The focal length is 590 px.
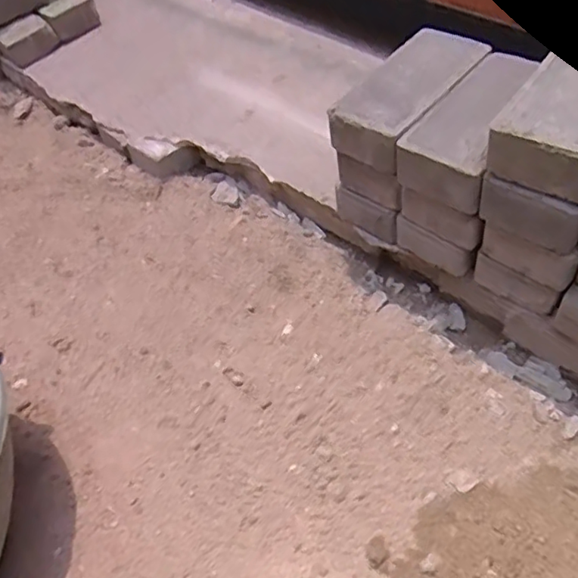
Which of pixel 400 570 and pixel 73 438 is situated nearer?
pixel 400 570

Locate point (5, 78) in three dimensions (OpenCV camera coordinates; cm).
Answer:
(-63.6, -47.3, 131.7)

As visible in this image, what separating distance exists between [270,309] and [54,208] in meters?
0.440

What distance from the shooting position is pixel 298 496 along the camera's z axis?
2.154 ft

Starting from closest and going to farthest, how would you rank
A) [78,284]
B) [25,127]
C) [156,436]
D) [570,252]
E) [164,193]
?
[570,252]
[156,436]
[78,284]
[164,193]
[25,127]

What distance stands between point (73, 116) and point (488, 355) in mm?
890

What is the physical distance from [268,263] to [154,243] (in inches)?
7.34

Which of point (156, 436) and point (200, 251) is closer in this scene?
point (156, 436)

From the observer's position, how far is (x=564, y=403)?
706 millimetres

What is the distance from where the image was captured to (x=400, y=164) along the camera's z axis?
667mm

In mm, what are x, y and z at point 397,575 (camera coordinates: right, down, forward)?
(111, 293, 600)

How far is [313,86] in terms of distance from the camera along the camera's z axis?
1.050 m

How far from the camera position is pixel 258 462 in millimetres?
686

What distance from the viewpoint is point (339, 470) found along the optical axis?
674mm

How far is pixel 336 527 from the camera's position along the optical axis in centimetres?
63.6

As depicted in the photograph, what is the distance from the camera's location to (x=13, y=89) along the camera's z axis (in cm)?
124.5

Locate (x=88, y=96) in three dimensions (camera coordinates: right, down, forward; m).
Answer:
(-0.401, -0.384, 1.171)

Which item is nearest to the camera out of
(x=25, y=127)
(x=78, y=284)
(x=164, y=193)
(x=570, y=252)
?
(x=570, y=252)

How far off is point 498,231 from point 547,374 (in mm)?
204

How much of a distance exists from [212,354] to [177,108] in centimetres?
52.3

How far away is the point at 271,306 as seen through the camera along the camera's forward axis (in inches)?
33.23

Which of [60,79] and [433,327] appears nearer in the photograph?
[433,327]

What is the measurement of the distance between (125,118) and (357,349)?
65.8 cm
